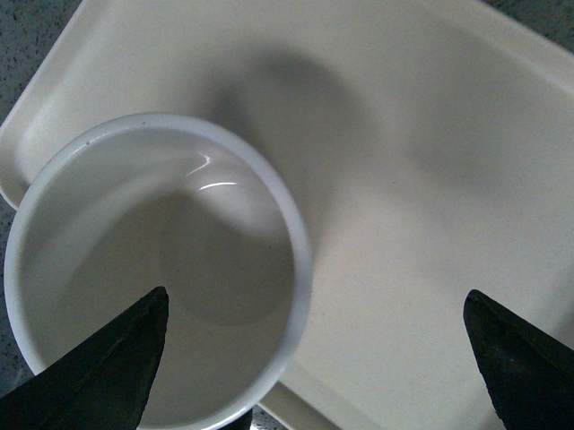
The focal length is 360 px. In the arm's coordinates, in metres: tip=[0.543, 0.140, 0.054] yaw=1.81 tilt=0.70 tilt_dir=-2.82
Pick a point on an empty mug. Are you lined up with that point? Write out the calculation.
Empty mug: pixel (153, 270)
Where the gripper would land, going straight down: (315, 299)
Gap right in the picture ≈ -0.076 m
Gap up in the picture ≈ 0.008 m
Picture right, in the arm's axes = (cos(yaw), sin(yaw)) = (cos(1.81), sin(1.81)) = (-0.237, 0.972)
Picture up, in the arm's axes = (-sin(yaw), cos(yaw)) = (-0.972, -0.237)
Move = gap right × picture right + gap up × picture up = -0.076 × (-0.237, 0.972) + 0.008 × (-0.972, -0.237) = (0.010, -0.076) m
Goal = tip + move = (0.543, 0.140) + (0.010, -0.076) = (0.553, 0.064) m
Length of the move = √(0.010² + (-0.076)²) = 0.077 m
Lined up (within 0.02 m)? 0.077 ≥ 0.02, so no
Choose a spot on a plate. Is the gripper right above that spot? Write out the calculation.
Plate: pixel (430, 179)
Where the gripper would land, going straight down: (315, 299)
Gap right in the picture ≈ 0.055 m
Gap up in the picture ≈ 0.053 m
Picture right, in the arm's axes = (cos(yaw), sin(yaw)) = (cos(1.81), sin(1.81)) = (-0.237, 0.972)
Picture up, in the arm's axes = (-sin(yaw), cos(yaw)) = (-0.972, -0.237)
Move = gap right × picture right + gap up × picture up = 0.055 × (-0.237, 0.972) + 0.053 × (-0.972, -0.237) = (-0.065, 0.041) m
Goal = tip + move = (0.543, 0.140) + (-0.065, 0.041) = (0.478, 0.181) m
Length of the move = √((-0.065)² + 0.041²) = 0.077 m
Lined up (within 0.02 m)? 0.077 ≥ 0.02, so no
